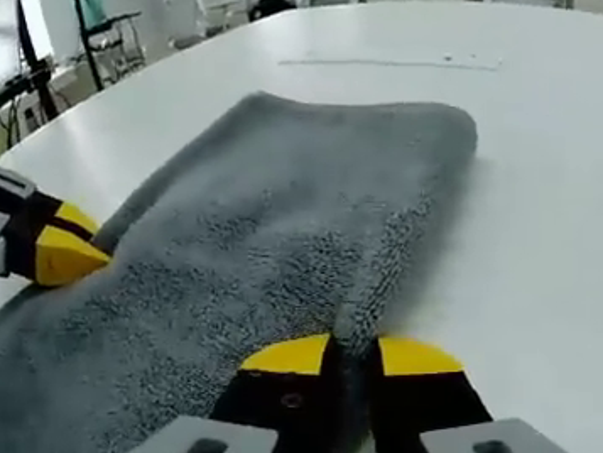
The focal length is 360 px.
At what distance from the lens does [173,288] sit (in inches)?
5.98

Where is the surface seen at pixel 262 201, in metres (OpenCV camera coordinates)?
(-0.020, -0.012, 0.180)

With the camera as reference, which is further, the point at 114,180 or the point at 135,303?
the point at 114,180

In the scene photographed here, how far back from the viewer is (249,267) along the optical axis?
15.1cm

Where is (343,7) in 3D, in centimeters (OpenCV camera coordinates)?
(10.6, -60.1, 85.6)

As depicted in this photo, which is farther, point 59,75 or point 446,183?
point 59,75

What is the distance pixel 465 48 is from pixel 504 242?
0.358 meters

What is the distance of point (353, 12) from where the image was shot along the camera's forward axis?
0.755 m

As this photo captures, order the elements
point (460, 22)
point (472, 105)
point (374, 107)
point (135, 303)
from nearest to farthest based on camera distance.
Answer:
point (135, 303) < point (374, 107) < point (472, 105) < point (460, 22)

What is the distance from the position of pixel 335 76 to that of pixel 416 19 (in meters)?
0.355

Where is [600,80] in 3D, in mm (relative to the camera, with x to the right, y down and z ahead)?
(317, -147, 261)

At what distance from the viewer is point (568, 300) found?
11.8 centimetres

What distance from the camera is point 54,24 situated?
3.180 metres

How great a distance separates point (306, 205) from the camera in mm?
170

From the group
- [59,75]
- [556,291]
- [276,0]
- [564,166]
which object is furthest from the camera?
[276,0]

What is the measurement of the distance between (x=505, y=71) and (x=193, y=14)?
343.3cm

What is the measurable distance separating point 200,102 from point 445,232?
342 mm

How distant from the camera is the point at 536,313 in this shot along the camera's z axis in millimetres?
120

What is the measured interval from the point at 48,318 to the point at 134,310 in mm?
57

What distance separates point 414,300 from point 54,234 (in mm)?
185

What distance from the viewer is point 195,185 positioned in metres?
0.208

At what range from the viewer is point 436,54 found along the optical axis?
1.253 ft

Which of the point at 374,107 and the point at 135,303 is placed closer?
the point at 135,303
